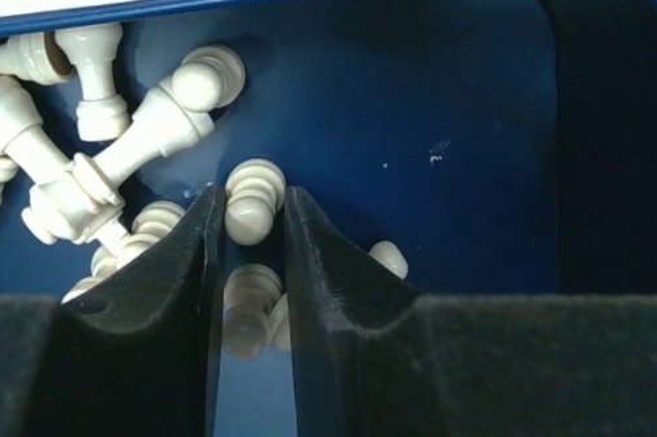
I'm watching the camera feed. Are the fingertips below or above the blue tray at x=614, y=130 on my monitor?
The fingertips appear below the blue tray at x=614, y=130 in the photo.
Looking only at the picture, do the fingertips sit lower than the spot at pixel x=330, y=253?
No.
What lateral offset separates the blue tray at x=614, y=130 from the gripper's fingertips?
Maybe 2.7 in right.
